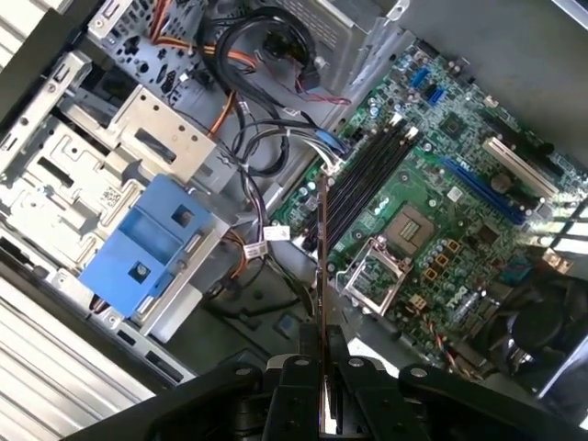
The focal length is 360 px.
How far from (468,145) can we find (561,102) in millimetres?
83

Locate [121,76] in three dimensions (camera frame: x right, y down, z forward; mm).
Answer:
(-117, -100, 244)

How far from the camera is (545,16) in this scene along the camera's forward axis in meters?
0.26

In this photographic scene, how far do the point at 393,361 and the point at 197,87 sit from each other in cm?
31.4

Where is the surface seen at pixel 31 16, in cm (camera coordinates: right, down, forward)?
(-16.4, -13.0, 22.5)

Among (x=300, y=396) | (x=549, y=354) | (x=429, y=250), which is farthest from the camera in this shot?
(x=429, y=250)

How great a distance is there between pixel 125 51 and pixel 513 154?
35.2 cm

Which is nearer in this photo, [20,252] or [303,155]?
[20,252]

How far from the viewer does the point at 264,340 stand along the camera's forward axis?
1.255ft

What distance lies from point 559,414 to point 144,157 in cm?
31.4

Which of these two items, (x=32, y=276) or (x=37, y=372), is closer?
(x=32, y=276)

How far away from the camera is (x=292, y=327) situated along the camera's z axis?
1.255 ft

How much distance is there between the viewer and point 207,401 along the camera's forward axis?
0.09m

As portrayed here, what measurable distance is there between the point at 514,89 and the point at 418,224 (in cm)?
15.4

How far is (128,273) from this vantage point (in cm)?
21.5

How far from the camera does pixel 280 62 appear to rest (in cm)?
36.3

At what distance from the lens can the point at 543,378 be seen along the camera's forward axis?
24.1cm

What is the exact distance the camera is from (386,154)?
0.36 m

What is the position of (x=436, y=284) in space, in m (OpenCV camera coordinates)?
(0.147, 0.062, 0.374)

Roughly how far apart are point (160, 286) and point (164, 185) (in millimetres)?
62

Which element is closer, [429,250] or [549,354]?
[549,354]

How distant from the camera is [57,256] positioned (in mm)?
224

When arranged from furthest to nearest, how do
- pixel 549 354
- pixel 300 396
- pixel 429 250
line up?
pixel 429 250, pixel 549 354, pixel 300 396
